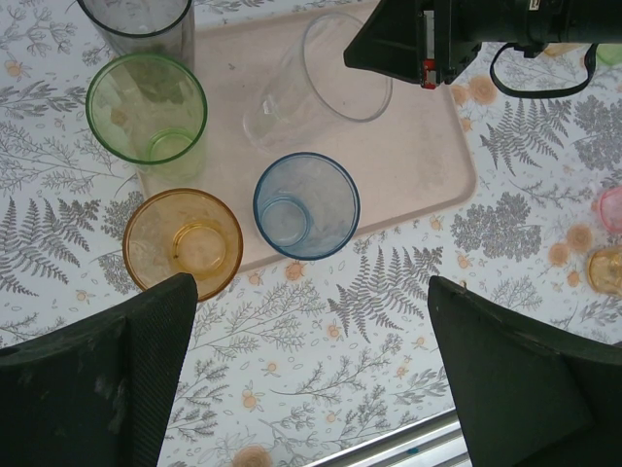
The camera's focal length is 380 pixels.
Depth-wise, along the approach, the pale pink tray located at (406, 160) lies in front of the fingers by 28.7 centimeters.
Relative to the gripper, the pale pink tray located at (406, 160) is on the right.
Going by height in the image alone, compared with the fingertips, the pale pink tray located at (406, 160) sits higher.
